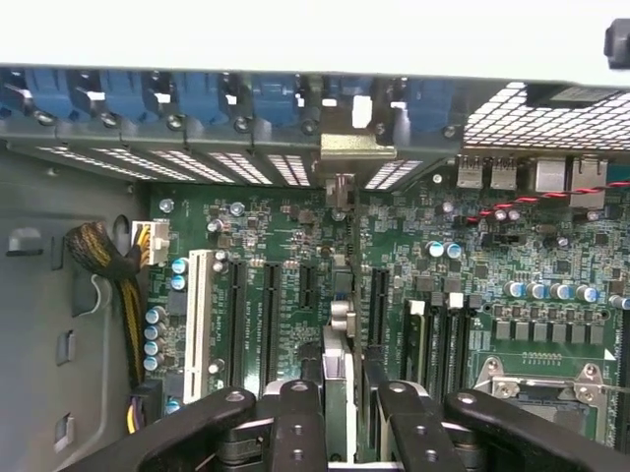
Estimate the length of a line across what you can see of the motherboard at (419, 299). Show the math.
Real span ≈ 27.5 cm
Endpoints: (151, 280), (623, 315)
Apparent span = √((623 - 151)² + (315 - 280)²) = 473 px
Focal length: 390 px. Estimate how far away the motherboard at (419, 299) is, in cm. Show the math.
Distance = focal length · real span / apparent span = 390 · 27.5 / 473 = 22.7 cm
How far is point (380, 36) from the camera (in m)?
0.073
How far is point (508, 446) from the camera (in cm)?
8.7
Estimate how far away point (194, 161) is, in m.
0.151
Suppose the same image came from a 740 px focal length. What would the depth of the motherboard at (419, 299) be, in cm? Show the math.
Distance = focal length · real span / apparent span = 740 · 27.5 / 473 = 43.0 cm
